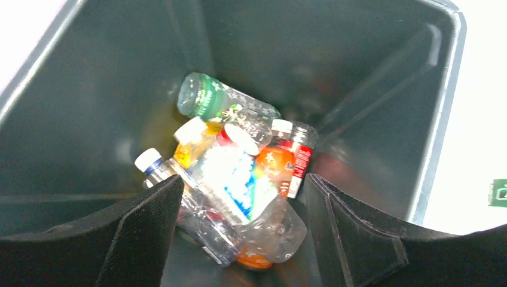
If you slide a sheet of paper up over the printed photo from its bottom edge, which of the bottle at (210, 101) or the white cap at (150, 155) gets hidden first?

The white cap.

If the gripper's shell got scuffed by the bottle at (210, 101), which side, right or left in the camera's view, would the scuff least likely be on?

Right.

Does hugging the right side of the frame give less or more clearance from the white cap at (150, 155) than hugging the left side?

More.

